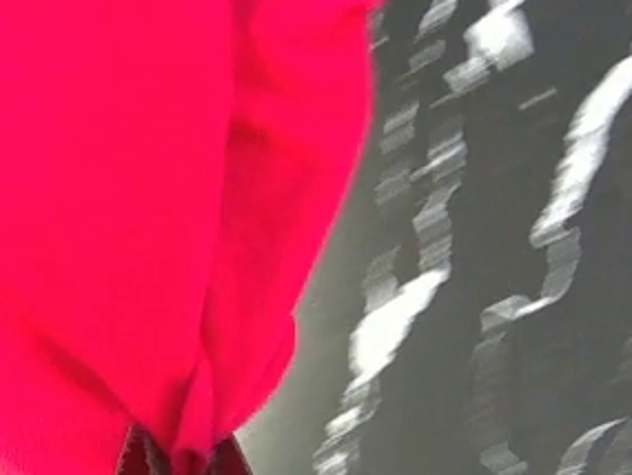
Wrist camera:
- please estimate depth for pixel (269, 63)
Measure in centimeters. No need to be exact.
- 16 cm
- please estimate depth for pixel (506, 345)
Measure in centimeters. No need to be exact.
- 23 cm
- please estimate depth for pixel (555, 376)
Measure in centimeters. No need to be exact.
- 25 cm
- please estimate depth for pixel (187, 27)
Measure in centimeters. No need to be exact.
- 15 cm
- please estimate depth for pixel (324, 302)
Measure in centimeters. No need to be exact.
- 21 cm
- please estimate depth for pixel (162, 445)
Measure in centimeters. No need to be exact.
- 14 cm
